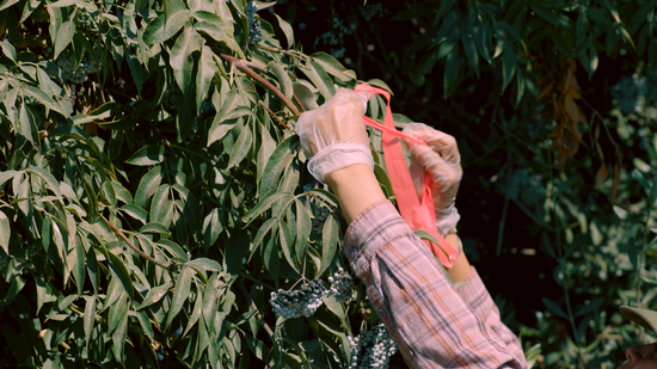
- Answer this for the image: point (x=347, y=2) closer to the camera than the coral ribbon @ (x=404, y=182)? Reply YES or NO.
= NO
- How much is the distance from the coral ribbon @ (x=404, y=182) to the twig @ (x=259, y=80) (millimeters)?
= 244
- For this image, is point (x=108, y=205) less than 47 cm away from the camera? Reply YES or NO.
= NO
